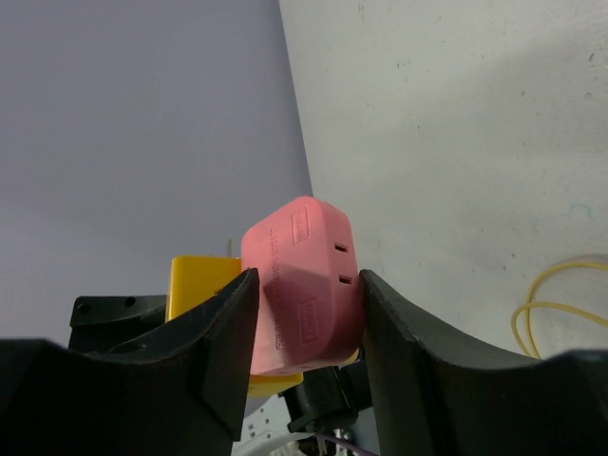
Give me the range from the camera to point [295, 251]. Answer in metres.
0.142 m
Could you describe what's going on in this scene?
A gripper with dark fingers is holding or touching a pinkish-red, rounded block with small slots. Behind the block are a yellow part and some black parts, and a thin yellow cord lies on a pale surface to the right.
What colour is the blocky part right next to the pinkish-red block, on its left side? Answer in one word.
Yellow
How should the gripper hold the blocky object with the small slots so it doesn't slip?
Firmly, by its opposite sides
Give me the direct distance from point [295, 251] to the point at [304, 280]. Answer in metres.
0.013 m
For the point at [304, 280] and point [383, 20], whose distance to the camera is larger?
Point [383, 20]
